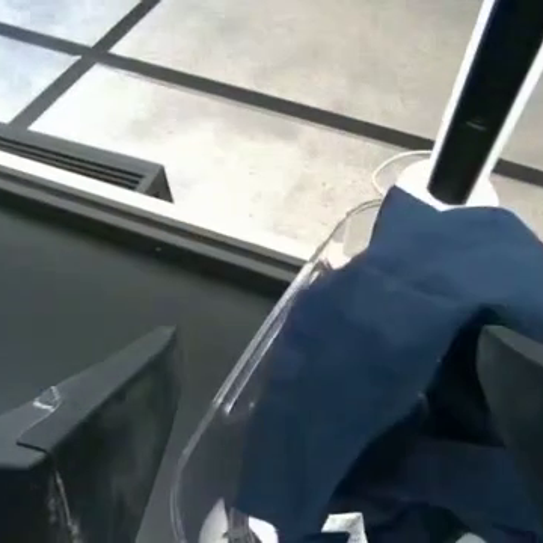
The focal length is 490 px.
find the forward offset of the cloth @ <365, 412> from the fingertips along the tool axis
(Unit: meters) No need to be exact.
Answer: Approximately 0.03 meters
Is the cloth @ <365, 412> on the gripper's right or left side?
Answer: Right
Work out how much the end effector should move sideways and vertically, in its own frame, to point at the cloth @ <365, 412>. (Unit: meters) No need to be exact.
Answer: 0.01 meters right, then 0.04 meters down
